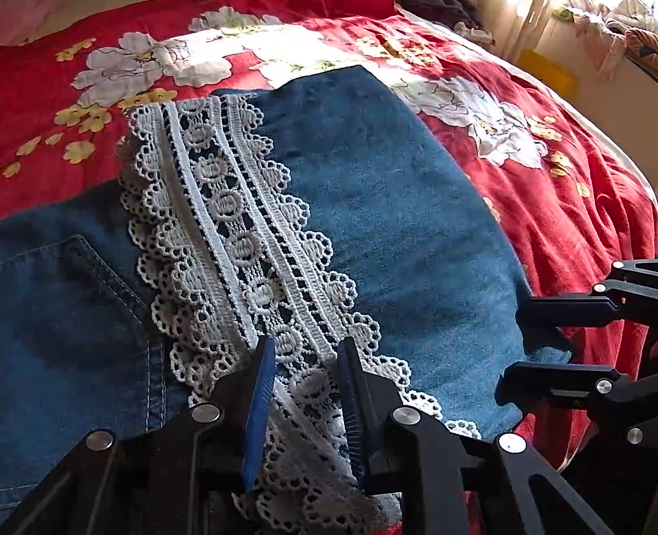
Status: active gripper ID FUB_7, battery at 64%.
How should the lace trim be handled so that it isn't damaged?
Grip gently, without snagging the holes

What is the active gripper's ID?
FUB_7

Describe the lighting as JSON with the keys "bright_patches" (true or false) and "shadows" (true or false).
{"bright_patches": true, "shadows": true}

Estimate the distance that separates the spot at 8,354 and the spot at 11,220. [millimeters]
approx. 66 mm

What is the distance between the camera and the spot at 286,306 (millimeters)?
approx. 125 mm

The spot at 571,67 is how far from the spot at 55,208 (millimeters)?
approx. 1873 mm

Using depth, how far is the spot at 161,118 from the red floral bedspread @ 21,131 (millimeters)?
approx. 163 mm

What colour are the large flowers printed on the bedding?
The large flowers are white.

